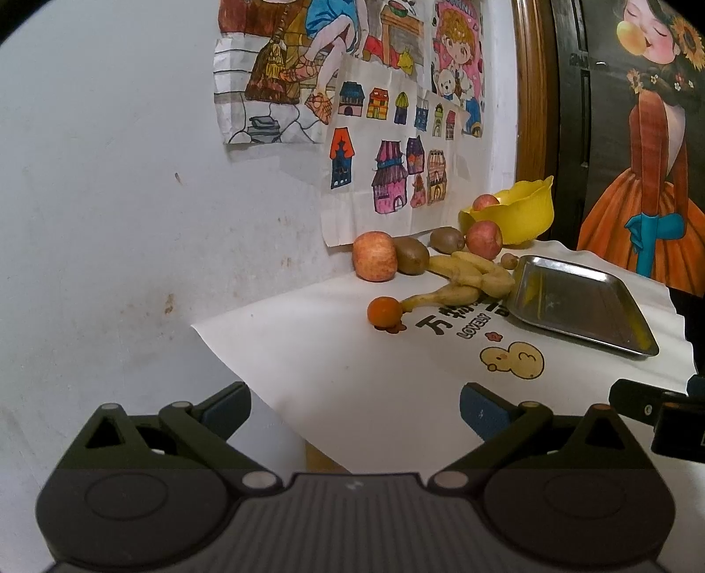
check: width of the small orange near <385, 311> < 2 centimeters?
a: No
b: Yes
a

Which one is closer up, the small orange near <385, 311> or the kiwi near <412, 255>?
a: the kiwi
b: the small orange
b

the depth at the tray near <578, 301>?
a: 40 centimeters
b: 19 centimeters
a

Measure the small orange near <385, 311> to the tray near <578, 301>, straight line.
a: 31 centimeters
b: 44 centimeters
a

